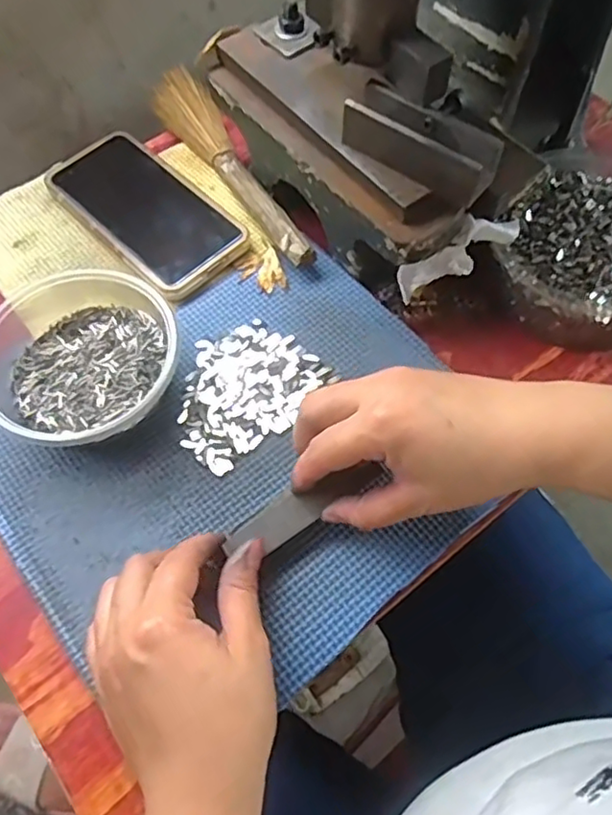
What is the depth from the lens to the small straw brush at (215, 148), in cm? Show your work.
Opposite edges: (165, 72), (295, 266)
True size across the view ~ 17.5 cm
Apparent size = sqrt((295 - 165)**2 + (266 - 72)**2) = 234 px
Focal length ~ 620 px
Depth = focal length * true size / apparent size = 620 * 17.5 / 234 = 46.4 cm
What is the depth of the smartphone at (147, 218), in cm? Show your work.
Opposite edges: (81, 151), (217, 275)
True size across the view ~ 13.3 cm
Apparent size = sqrt((217 - 81)**2 + (275 - 151)**2) = 184 px
Depth = focal length * true size / apparent size = 620 * 13.3 / 184 = 44.8 cm
